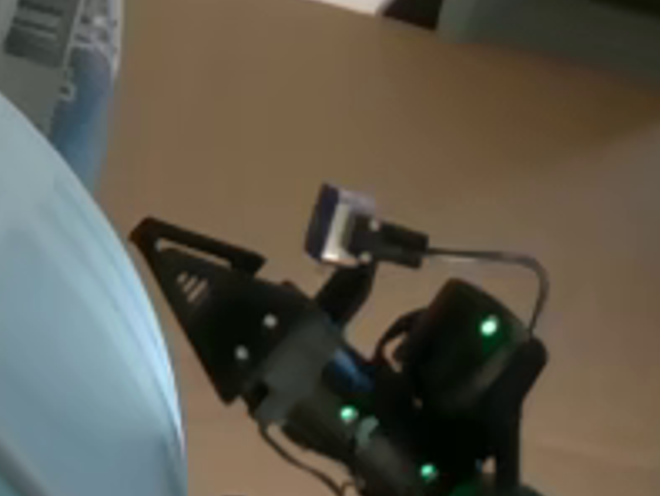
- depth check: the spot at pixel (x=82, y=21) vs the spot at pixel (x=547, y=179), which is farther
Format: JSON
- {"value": "spot at pixel (x=547, y=179)"}
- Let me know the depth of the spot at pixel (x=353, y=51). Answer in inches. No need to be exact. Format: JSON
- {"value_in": 48}
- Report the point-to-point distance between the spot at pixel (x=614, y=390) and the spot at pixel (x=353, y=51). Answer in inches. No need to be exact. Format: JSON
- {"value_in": 18}
